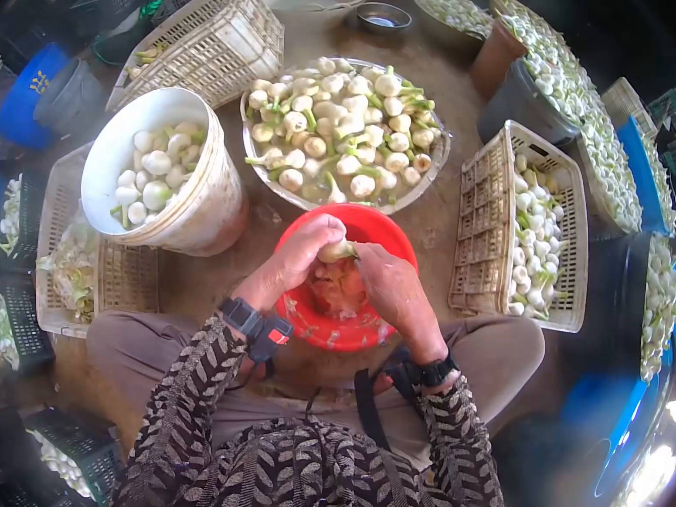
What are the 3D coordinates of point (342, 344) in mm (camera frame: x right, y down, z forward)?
(9, 171, 485)

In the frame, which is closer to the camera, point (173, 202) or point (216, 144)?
point (173, 202)

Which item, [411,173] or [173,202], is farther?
[411,173]

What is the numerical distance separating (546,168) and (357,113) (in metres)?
0.667

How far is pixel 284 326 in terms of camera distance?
1.079 ft

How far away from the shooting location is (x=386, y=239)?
532 mm

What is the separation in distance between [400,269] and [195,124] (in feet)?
1.764

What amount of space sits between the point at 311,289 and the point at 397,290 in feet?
1.357

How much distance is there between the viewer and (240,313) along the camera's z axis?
0.315 meters

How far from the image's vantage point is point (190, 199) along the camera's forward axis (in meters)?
0.373

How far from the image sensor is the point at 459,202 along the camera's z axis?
82.0cm

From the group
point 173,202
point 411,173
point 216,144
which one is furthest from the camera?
point 411,173

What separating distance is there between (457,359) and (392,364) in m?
0.156

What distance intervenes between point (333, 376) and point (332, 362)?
0.131ft

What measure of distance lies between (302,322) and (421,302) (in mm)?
280

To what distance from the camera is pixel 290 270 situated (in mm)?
341

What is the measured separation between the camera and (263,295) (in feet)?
1.103

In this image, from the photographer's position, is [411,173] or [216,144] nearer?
[216,144]

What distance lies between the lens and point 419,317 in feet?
1.041

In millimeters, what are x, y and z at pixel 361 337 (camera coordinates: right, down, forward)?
(48, 165, 505)

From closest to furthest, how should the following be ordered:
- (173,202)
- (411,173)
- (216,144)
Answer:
(173,202)
(216,144)
(411,173)

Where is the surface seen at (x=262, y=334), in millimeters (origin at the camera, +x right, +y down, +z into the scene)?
(-96, 104, 323)

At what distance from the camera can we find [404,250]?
1.746 ft
